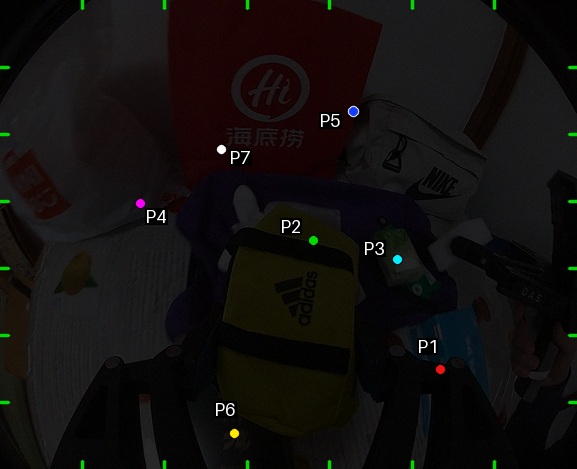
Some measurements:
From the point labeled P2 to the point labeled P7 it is 0.215 metres.
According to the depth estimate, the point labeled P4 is 0.231 metres from the camera.
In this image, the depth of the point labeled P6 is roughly 0.111 metres.
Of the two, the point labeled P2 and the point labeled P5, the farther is the point labeled P5.
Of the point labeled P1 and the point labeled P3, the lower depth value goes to the point labeled P1.
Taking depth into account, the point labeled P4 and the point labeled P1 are 0.314 metres apart.
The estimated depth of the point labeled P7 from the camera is 0.256 metres.
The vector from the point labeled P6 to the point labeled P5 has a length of 0.346 metres.
